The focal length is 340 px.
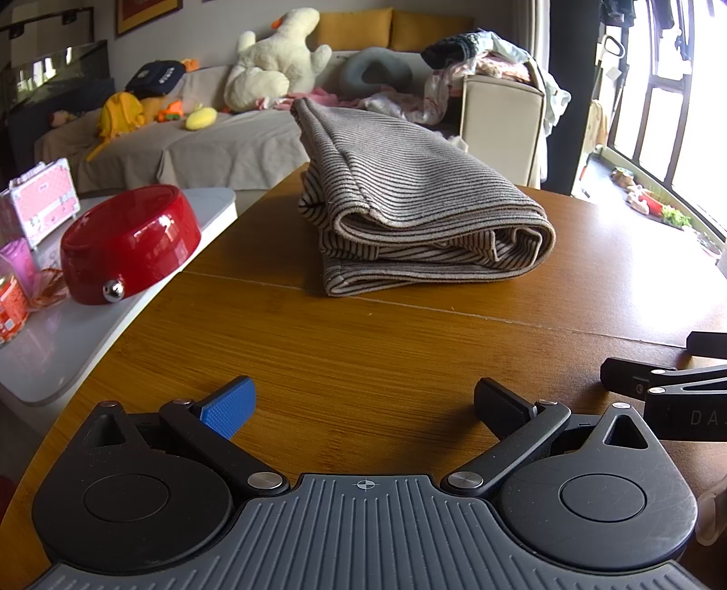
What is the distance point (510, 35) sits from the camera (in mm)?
994

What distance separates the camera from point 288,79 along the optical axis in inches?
49.65

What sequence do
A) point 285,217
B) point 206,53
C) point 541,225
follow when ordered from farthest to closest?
point 206,53 > point 285,217 > point 541,225

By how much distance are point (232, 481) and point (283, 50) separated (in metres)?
1.651

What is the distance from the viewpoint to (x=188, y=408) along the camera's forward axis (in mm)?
90

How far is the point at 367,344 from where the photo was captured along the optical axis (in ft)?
0.584

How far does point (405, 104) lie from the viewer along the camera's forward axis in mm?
997

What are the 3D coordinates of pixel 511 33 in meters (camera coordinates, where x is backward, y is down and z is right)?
(-0.978, -1.109, 0.613)

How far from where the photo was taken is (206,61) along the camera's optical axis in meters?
1.512

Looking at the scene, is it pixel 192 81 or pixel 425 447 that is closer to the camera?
pixel 425 447

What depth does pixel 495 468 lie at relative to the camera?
6.5 cm

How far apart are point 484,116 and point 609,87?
355.9cm

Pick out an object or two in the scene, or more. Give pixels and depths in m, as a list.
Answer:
- folded grey striped knit garment (409,204): 0.197 m

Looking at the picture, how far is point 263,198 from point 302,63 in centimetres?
129.1

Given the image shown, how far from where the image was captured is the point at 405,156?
23.6cm

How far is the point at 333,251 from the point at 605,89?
4340 millimetres

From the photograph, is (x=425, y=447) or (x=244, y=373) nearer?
(x=425, y=447)

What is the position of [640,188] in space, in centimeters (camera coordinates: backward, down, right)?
(-204.4, -95.4, 234.6)
